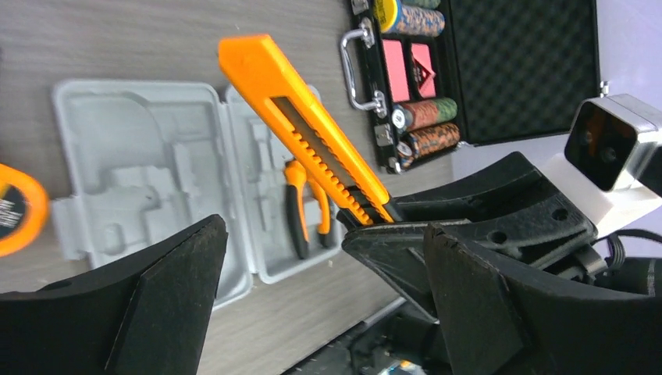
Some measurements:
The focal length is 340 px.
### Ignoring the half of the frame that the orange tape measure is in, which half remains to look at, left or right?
right

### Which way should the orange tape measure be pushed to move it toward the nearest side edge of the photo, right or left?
left

